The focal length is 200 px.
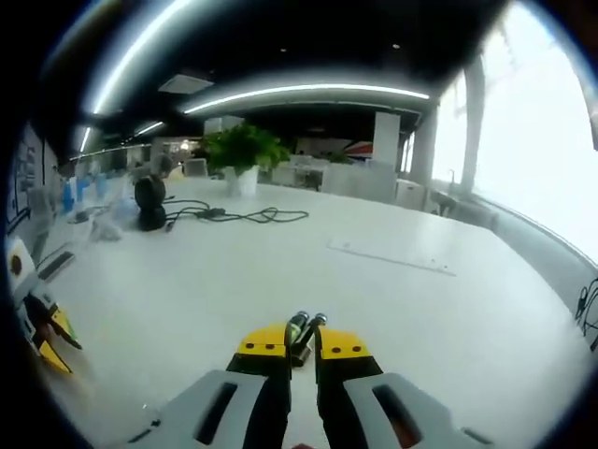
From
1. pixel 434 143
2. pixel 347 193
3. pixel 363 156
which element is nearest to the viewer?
pixel 347 193

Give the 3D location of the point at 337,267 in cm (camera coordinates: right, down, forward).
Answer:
(5.1, 6.6, 33.7)

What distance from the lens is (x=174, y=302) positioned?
202 millimetres

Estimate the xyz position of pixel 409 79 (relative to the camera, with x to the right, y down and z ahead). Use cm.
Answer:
(186.3, -275.6, 250.0)

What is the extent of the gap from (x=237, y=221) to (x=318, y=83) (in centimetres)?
404.0

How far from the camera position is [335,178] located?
142.9 cm

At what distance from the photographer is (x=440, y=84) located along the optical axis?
225.3 cm

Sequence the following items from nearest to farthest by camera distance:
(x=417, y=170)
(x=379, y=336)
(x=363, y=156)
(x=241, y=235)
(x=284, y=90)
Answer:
(x=379, y=336) < (x=241, y=235) < (x=284, y=90) < (x=417, y=170) < (x=363, y=156)

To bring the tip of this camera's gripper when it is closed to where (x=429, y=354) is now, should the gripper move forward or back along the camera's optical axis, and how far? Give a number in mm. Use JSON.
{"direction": "forward", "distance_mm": 31}

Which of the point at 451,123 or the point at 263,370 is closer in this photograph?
the point at 263,370

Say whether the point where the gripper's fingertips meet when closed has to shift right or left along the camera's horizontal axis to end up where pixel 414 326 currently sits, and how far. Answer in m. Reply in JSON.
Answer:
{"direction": "right", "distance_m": 0.123}

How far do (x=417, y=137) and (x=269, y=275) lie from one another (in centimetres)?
547.6

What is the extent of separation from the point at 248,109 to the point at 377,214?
540.1cm

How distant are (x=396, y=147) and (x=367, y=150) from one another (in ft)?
2.55

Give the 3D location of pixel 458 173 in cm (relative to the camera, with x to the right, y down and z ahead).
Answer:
(197.0, -73.5, 197.5)

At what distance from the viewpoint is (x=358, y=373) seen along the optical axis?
0.06m

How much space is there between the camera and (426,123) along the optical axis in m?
3.58

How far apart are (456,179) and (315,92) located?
11.427 ft

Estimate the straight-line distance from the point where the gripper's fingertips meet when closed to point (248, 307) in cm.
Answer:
13.6

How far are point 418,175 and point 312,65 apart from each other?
3.38 metres

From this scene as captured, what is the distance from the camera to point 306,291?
0.875 feet

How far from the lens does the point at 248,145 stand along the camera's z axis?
0.67m

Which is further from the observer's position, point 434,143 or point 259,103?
point 259,103

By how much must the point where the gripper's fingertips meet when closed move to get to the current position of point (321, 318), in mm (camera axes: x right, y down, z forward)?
(3, 42, 72)

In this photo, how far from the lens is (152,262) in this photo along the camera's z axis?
27.2cm

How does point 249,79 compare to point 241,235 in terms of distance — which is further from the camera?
point 249,79

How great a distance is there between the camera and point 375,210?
0.76 meters
